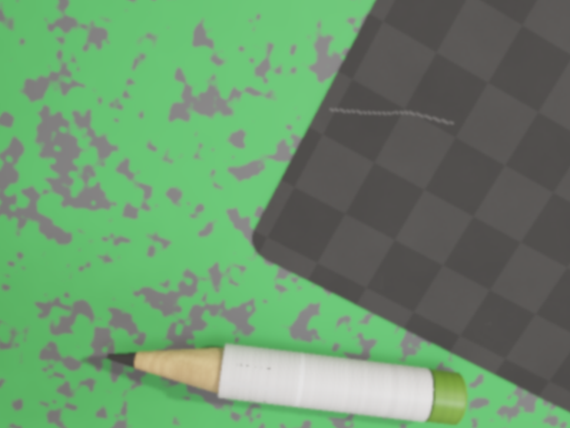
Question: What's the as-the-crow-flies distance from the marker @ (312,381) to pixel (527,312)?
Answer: around 3.3 inches

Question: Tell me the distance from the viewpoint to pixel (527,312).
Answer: around 8.5 inches

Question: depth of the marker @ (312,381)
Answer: around 7.9 inches

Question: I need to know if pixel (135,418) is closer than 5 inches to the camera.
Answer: no

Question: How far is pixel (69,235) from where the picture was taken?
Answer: around 8.2 inches

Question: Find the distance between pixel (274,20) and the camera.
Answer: around 7.7 inches

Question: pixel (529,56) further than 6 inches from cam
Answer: yes

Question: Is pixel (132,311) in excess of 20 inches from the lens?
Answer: no

